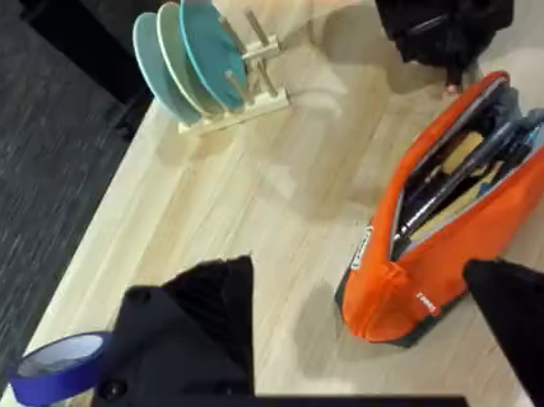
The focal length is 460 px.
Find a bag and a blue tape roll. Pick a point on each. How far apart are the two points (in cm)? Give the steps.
Bag: at (403, 281), depth ~ 31.0 cm
Blue tape roll: at (55, 374), depth ~ 40.1 cm
Gap in the image plane ~ 28.6 cm
Depth gap = 40.1 - 31.0 = 9.1 cm
Distance = sqrt(gap in the image plane**2 + depth gap**2) = sqrt(28.6**2 + 9.1**2) = 30.0 cm
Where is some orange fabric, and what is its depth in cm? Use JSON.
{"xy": [382, 307], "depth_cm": 32.7}
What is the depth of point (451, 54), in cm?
37.8
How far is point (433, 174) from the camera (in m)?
0.387
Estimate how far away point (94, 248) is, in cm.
53.1
